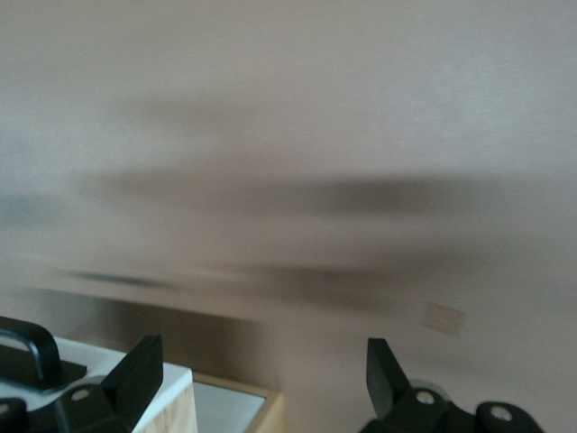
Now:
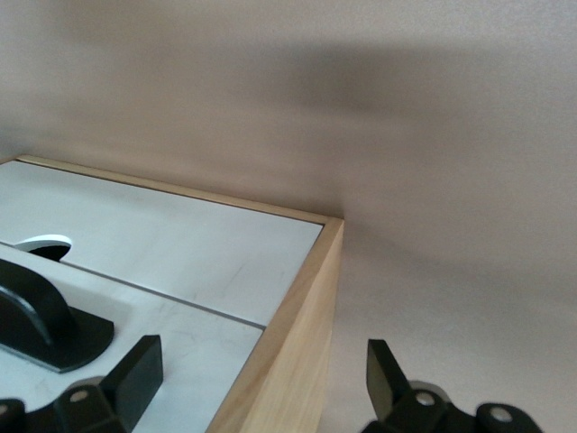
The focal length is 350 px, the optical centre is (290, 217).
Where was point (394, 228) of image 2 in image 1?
[317, 401]
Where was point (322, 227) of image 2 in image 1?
[264, 399]
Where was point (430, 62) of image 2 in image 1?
[313, 296]
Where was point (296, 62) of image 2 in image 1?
[239, 294]
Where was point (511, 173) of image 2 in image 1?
hidden
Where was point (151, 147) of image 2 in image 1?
hidden
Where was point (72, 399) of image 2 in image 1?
on the gripper
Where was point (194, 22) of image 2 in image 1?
[180, 269]
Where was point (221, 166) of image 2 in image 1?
[198, 356]
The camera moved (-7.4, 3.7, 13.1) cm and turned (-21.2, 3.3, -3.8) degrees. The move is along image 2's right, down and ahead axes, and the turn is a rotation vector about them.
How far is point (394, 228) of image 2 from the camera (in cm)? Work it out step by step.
Same point in image 1: (317, 401)
Lens distortion: small
With the camera's turn undone = (317, 401) rotated by (21.2, -3.3, 3.8) degrees = (288, 257)
Parallax in x = 288 - 394 = -106 px
Pixels from centre = 288 - 290 = -2 px
Depth = (focal length · move right - pixels from centre · move ahead) / parallax = (350 · (-7.4) - (-2) · 13.1) / (-106) = (-2590 - (-26.2)) / (-106) = -2563.8 / (-106) = 24.2 cm
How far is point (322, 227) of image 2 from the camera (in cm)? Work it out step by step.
Same point in image 1: (264, 399)
Lens distortion: small
With the camera's turn undone = (264, 399) rotated by (21.2, -3.3, 3.8) degrees = (241, 254)
Parallax in x = 241 - 322 = -81 px
Pixels from centre = 241 - 290 = -49 px
Depth = (focal length · move right - pixels from centre · move ahead) / parallax = (350 · (-7.4) - (-49) · 13.1) / (-81) = (-2590 - (-641.9)) / (-81) = -1948.1 / (-81) = 24.1 cm
